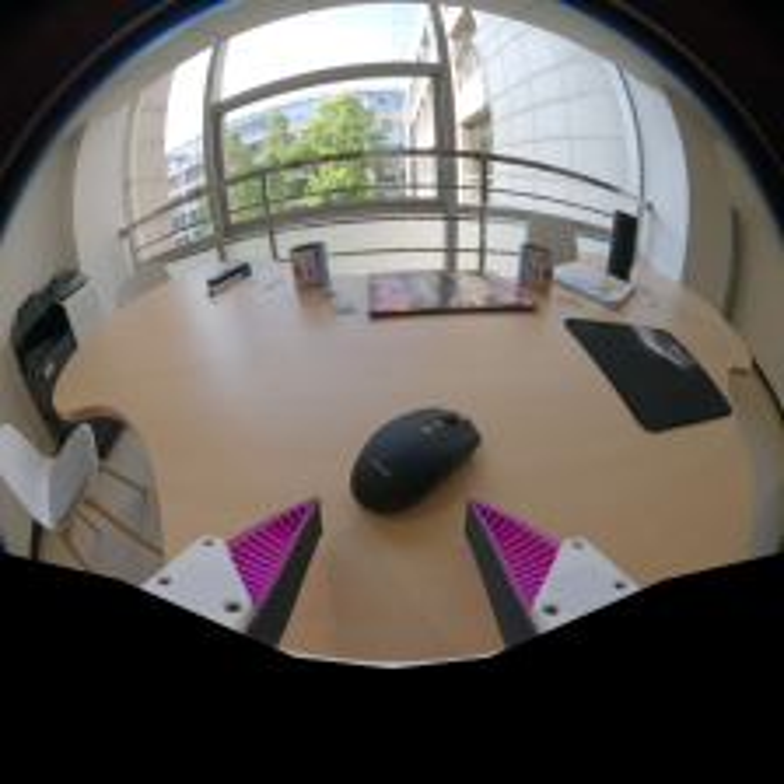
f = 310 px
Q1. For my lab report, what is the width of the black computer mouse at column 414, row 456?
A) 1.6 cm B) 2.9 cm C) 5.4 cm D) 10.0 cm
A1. C) 5.4 cm

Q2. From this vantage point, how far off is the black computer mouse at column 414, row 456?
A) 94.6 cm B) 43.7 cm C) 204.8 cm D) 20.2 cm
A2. D) 20.2 cm

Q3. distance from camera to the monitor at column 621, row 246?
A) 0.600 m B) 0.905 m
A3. A) 0.600 m

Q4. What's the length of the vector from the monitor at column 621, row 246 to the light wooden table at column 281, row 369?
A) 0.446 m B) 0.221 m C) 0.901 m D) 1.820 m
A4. C) 0.901 m

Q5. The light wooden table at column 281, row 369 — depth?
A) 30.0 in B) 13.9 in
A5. B) 13.9 in

